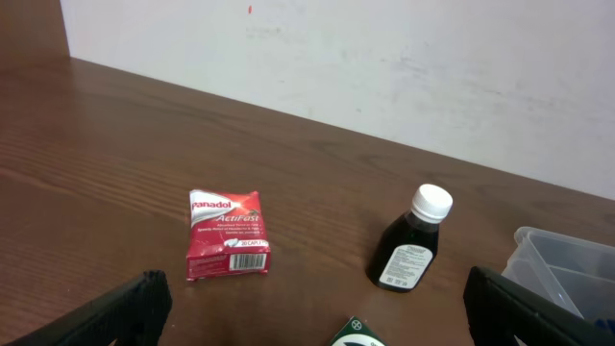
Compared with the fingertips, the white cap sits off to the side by 4.0 inches to the right.
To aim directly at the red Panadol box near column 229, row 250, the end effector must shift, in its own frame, down.
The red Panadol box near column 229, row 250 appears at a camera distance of 10.4 inches.
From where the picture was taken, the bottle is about 10.9 inches away.
